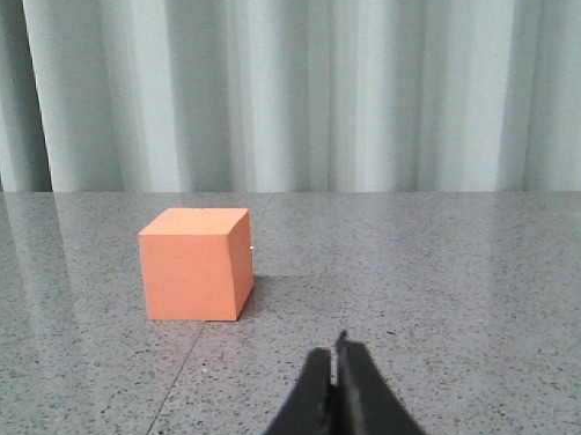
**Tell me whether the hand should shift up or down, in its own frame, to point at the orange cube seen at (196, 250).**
down

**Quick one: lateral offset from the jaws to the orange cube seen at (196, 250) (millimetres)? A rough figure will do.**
left by 90 millimeters

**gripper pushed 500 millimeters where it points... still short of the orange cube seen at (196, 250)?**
nope

